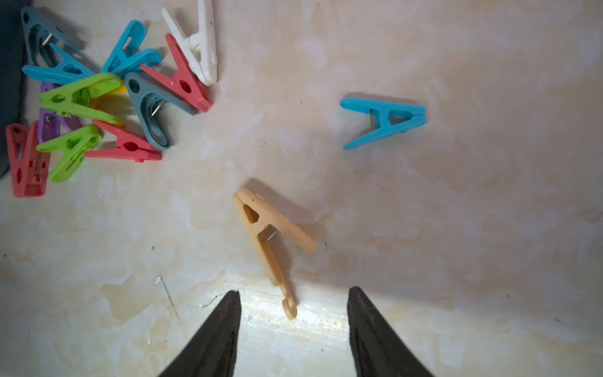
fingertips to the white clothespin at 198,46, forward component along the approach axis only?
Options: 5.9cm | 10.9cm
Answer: 10.9cm
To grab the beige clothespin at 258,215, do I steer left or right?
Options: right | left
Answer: left
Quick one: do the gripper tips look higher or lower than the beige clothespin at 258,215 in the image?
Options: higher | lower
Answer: lower
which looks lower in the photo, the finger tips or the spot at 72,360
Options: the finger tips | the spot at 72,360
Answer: the spot at 72,360
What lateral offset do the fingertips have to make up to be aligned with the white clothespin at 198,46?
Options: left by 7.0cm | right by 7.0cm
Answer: left by 7.0cm
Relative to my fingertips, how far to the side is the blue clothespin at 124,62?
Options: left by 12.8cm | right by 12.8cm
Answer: left by 12.8cm
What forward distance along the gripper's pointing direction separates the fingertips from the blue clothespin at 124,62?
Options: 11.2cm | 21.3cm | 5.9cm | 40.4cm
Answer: 11.2cm
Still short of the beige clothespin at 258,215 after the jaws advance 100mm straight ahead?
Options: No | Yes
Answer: No
